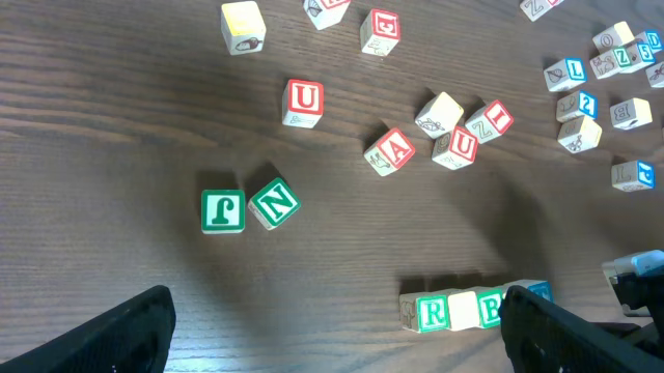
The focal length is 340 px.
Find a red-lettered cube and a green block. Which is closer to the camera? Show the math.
Red-lettered cube: at (303, 102), depth ≈ 28.6 cm
Green block: at (222, 202), depth ≈ 24.9 cm
Compare the depths: 24.9 < 28.6
Closer to the camera: green block
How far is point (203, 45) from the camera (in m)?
0.299
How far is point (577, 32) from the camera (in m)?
0.483
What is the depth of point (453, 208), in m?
0.351
